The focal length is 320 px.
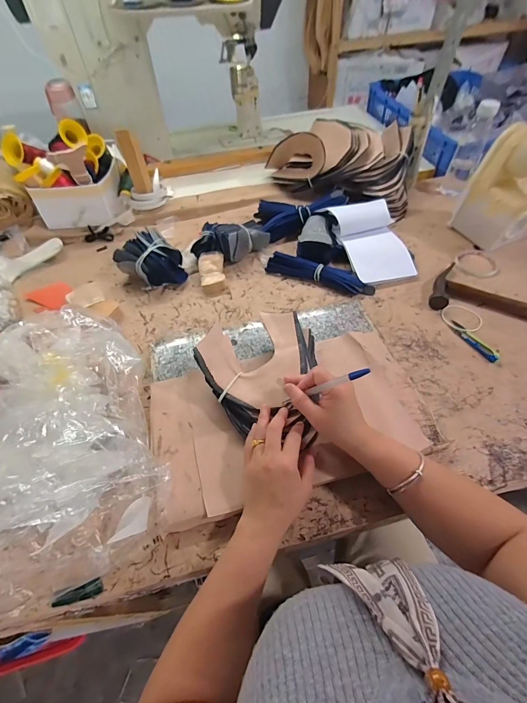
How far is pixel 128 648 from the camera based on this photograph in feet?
3.01

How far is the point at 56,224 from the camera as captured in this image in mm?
759

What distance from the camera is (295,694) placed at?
20.5 centimetres

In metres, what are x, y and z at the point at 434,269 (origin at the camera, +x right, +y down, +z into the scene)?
(0.376, -0.180, 0.707)

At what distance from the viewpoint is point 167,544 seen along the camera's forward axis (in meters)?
0.40

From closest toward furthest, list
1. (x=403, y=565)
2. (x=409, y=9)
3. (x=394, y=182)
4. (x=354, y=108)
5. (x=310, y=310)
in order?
(x=403, y=565) < (x=310, y=310) < (x=394, y=182) < (x=354, y=108) < (x=409, y=9)

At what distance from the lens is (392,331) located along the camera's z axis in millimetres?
598

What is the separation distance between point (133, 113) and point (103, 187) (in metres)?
0.28

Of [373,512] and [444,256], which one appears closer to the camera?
[373,512]

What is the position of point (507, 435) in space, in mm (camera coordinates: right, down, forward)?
(356, 123, 472)

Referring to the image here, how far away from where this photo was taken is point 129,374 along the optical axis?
1.478 feet

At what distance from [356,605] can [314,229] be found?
2.128 ft

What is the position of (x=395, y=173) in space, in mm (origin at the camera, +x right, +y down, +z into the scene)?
(320, -432, 782)

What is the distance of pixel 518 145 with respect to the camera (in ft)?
1.99

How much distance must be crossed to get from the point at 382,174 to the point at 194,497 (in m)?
0.81

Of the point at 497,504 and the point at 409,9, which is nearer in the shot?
the point at 497,504

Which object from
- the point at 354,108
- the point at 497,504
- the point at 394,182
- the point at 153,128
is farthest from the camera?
the point at 354,108

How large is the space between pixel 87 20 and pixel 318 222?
0.68 meters

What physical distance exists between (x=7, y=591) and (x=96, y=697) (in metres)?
0.82

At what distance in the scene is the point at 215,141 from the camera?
1016 millimetres

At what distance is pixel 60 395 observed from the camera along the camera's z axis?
1.508 ft

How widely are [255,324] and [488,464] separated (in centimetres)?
41.3
